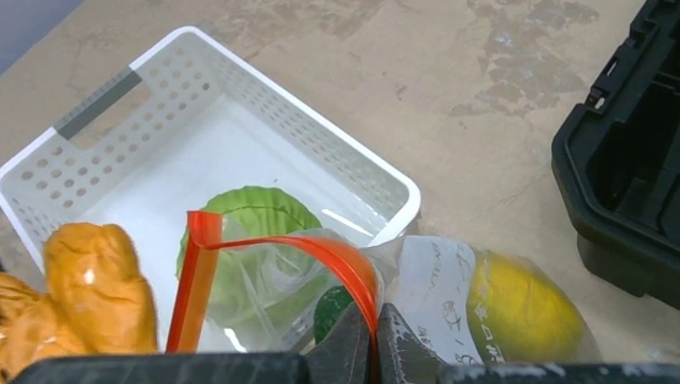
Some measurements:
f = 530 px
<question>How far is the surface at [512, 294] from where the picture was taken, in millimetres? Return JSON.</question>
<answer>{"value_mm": 280}</answer>
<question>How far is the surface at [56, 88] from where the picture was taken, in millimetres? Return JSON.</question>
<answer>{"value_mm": 627}</answer>
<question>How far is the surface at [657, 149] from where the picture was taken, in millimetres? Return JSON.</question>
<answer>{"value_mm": 341}</answer>
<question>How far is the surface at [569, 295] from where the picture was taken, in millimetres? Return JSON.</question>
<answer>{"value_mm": 354}</answer>
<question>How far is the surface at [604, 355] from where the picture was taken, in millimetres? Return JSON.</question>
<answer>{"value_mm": 330}</answer>
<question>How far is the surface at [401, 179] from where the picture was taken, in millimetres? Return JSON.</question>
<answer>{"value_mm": 341}</answer>
